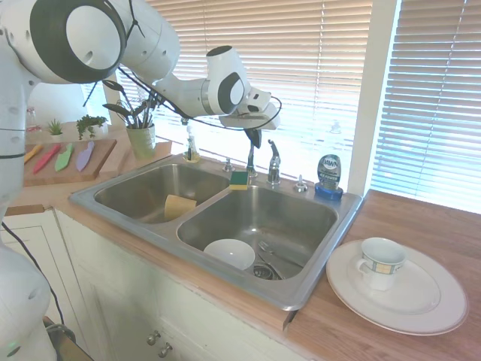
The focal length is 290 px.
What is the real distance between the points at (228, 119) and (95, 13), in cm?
58.0
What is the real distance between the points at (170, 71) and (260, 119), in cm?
35.0
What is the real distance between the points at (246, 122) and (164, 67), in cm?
38.9
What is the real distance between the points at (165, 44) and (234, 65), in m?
0.258
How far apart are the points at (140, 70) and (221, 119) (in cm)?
42.5
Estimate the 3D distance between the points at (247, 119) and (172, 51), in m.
0.381
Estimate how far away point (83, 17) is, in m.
0.333
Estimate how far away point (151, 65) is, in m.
0.511
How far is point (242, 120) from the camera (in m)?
0.882
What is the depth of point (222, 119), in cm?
92.5
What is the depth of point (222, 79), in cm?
69.7
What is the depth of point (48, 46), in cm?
32.6
